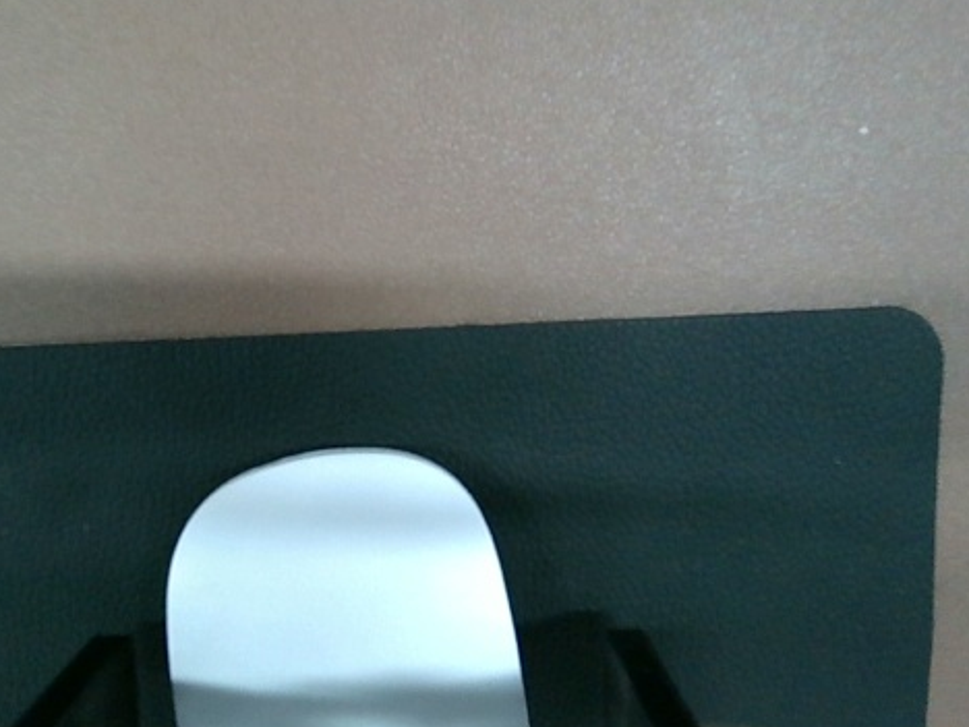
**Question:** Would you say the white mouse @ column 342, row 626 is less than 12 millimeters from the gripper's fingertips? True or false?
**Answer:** false

